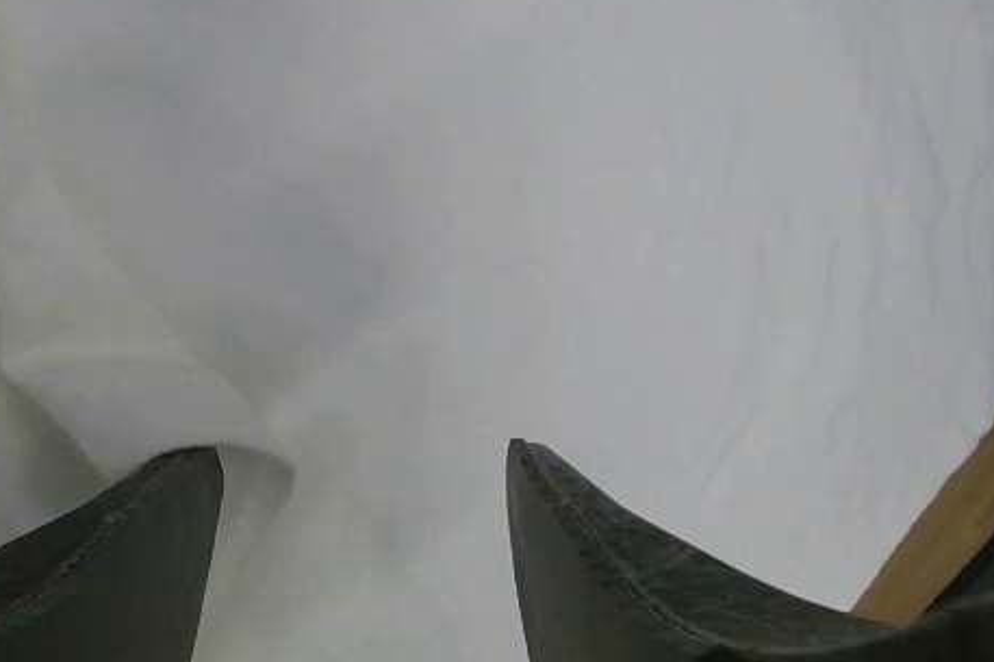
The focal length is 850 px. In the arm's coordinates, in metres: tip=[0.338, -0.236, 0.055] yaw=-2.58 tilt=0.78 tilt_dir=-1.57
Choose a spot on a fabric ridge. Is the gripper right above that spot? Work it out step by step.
Fabric ridge: pixel (153, 374)
Where the gripper would land: (289, 404)
Error right in the image ≈ -0.028 m
Error up in the image ≈ 0.010 m
Image right, in the arm's axes = (cos(yaw), sin(yaw)) = (cos(-2.58), sin(-2.58)) = (-0.846, -0.533)
Image up, in the arm's axes = (-sin(yaw), cos(yaw)) = (0.533, -0.846)
Move = error right × image right + error up × image up = -0.028 × (-0.846, -0.533) + 0.010 × (0.533, -0.846) = (0.029, 0.006) m
Target = tip + move = (0.338, -0.236) + (0.029, 0.006) = (0.367, -0.230) m
Length of the move = √(0.029² + 0.006²) = 0.030 m
Lined up (within 0.02 m)? 0.030 ≥ 0.02, so no
